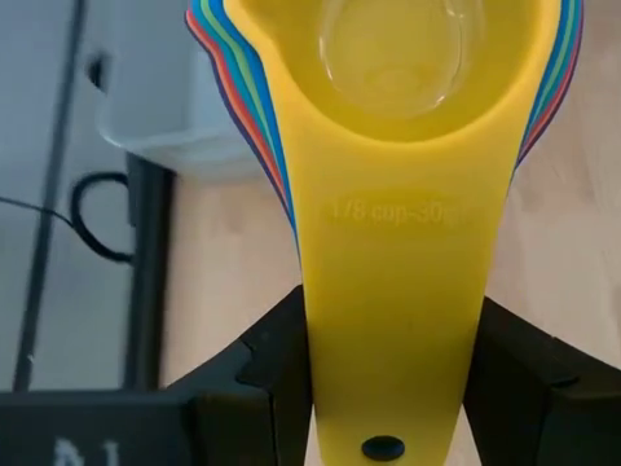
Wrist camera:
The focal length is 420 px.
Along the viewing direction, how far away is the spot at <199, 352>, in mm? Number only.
295
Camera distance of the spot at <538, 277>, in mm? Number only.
235
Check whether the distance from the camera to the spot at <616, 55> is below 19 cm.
No
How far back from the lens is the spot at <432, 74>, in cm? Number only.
6.8
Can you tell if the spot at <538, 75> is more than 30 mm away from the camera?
Yes
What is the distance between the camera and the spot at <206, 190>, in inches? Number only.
13.0
